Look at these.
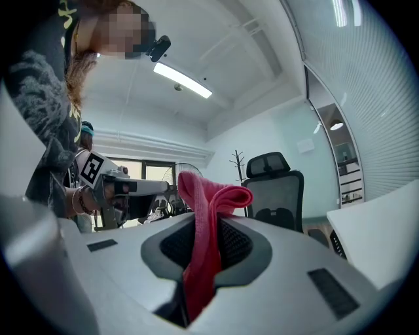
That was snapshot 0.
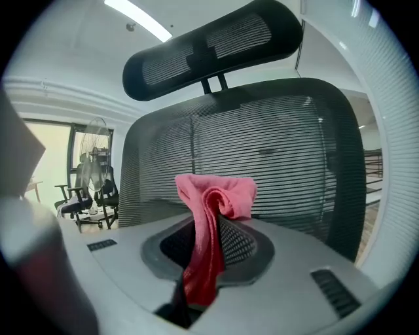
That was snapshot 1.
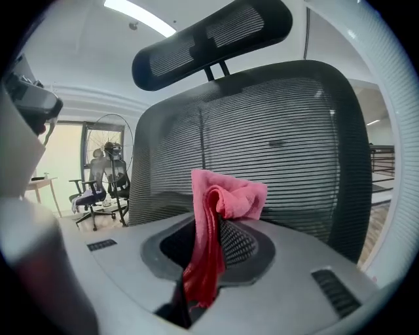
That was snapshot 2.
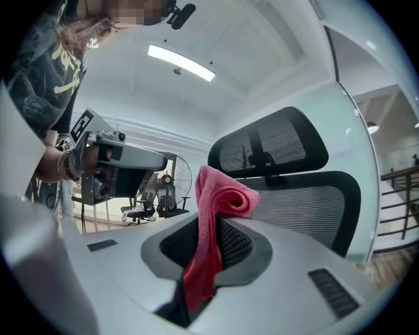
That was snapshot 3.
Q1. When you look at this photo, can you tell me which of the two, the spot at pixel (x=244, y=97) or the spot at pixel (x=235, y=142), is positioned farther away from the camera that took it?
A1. I think the spot at pixel (x=244, y=97).

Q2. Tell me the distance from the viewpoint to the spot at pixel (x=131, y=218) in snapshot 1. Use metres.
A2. It's roughly 0.17 m from the lens.

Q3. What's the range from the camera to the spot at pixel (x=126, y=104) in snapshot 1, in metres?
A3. 1.34 m or so.

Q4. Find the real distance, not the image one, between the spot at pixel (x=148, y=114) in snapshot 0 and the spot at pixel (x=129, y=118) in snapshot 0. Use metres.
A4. Estimated: 0.53 m.

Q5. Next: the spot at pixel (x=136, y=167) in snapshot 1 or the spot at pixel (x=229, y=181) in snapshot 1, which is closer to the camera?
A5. The spot at pixel (x=229, y=181) in snapshot 1, it seems.

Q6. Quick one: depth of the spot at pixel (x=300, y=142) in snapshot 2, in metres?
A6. That's 0.11 m.

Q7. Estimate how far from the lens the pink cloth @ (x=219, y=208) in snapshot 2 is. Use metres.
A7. 0.09 m, roughly.

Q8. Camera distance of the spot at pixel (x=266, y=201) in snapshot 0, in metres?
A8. Approximately 0.76 m.

